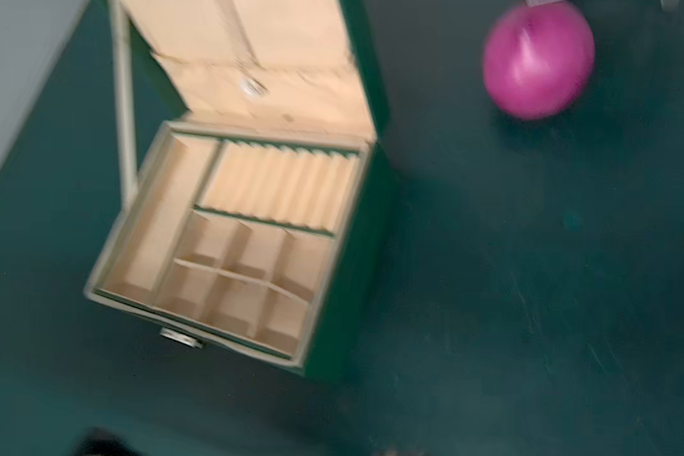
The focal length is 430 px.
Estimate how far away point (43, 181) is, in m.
0.568
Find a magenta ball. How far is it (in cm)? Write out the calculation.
Pixel: (538, 63)
Opposite edges: (482, 64), (595, 57)
Size in the image = sqrt((595 - 482)^2 + (64 - 57)^2) = 113 px
Actual size ≈ 8.3 cm
Depth = focal length * actual size / size in the image = 430 * 8.3 / 113 = 31.6 cm
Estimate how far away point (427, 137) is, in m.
0.408
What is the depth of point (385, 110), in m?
0.358
